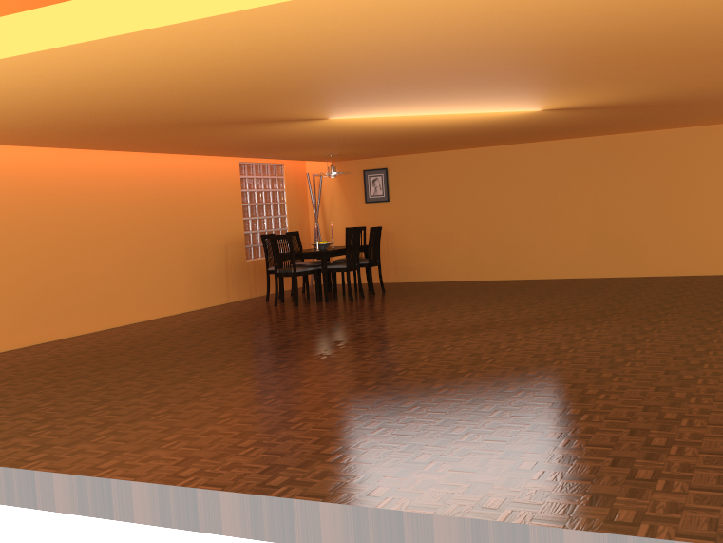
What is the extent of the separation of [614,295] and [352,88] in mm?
4524

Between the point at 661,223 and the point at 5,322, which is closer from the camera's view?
the point at 5,322

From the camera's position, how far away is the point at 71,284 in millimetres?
7916

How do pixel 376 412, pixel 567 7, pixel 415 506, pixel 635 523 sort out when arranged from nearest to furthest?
pixel 635 523 → pixel 415 506 → pixel 567 7 → pixel 376 412

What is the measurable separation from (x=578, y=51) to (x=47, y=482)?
125 inches

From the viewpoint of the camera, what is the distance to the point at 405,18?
3.19m

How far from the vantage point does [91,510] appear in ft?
11.2

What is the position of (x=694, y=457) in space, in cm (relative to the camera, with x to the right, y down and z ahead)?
(123, 69, 316)

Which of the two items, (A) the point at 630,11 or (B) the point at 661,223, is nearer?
(A) the point at 630,11

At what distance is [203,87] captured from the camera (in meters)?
4.52

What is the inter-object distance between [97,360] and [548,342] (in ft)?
10.9

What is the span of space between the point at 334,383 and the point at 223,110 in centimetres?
196

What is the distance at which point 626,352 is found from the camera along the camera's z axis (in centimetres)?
534

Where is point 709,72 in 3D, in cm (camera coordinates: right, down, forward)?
(218, -124, 527)

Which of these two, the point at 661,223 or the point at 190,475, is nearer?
the point at 190,475

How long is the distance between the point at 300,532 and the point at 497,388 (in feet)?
6.04

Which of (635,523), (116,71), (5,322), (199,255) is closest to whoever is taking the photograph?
(635,523)

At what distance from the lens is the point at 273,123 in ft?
21.1

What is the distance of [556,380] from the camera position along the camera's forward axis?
15.2 ft

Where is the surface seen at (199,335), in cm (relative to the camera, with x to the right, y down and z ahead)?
(-144, 56, 745)

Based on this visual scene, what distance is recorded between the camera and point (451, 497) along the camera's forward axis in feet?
9.50

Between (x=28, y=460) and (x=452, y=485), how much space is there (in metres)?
1.91

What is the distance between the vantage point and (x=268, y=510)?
3.04 metres
